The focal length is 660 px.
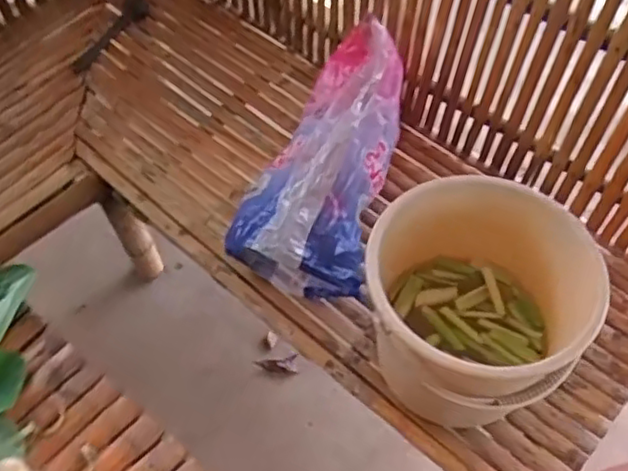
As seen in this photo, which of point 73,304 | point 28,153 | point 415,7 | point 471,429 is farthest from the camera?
point 73,304

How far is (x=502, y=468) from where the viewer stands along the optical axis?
3.270 feet

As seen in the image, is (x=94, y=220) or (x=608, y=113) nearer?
(x=608, y=113)

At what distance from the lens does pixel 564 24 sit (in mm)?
1001

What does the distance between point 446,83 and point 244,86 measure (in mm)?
448

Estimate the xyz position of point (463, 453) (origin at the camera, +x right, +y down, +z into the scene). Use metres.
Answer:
(0.231, 0.336, 1.012)

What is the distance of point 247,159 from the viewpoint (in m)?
1.361

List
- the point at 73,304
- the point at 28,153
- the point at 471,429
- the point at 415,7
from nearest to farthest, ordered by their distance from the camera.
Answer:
the point at 471,429 → the point at 415,7 → the point at 28,153 → the point at 73,304

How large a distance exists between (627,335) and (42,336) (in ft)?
3.070

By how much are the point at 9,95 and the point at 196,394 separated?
30.32 inches

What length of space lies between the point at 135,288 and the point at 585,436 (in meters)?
1.059

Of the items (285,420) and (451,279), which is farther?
(285,420)

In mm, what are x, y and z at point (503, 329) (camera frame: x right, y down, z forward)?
(292, 145, 1014)

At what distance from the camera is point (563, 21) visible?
1041 millimetres

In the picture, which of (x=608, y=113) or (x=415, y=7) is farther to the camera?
(x=415, y=7)

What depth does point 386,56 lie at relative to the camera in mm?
1173

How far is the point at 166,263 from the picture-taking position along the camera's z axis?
1629 mm

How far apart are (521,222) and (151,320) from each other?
96.4 cm

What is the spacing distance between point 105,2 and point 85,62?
19.7cm

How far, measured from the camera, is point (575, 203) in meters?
1.215

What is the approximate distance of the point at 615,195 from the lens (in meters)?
1.162

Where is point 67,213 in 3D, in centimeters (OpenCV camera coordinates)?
(-46.7, -4.1, 127.8)

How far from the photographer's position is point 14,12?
1572mm
